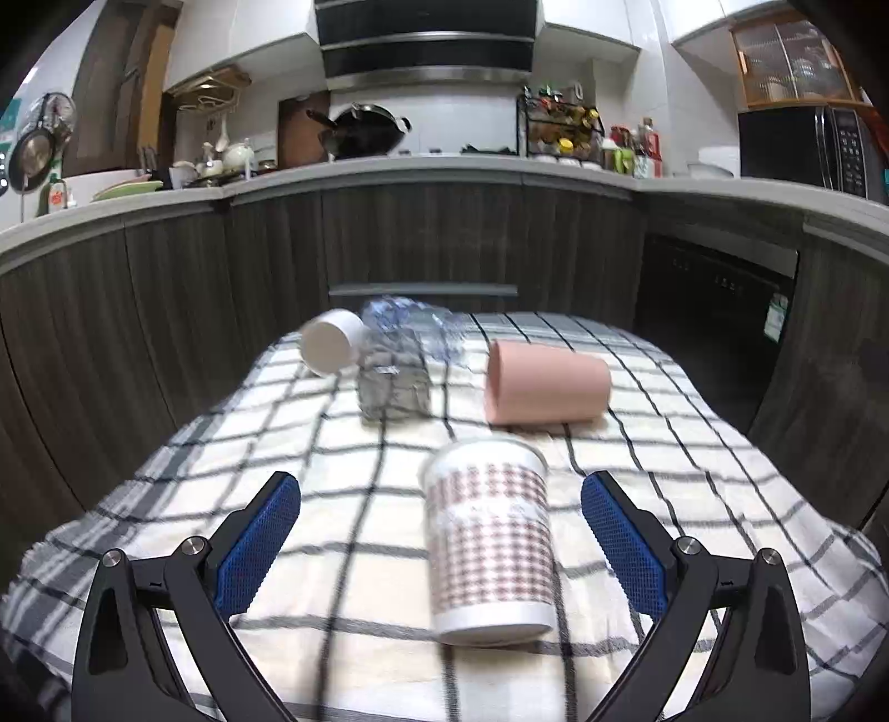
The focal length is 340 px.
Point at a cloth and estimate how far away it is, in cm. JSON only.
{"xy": [334, 627], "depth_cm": 13.3}
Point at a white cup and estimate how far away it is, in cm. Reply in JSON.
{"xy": [489, 542], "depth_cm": 12.7}
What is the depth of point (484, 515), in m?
0.137
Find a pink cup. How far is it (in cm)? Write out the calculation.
Position in the image: (535, 384)
Endpoints: (548, 346), (548, 422)
Apparent size = 422 - 346 = 76 px
Real size ≈ 6.5 cm
Distance from the camera = focal length · real size / apparent size = 340 · 6.5 / 76 = 29.1 cm
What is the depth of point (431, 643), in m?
0.128
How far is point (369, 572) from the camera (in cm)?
16.6
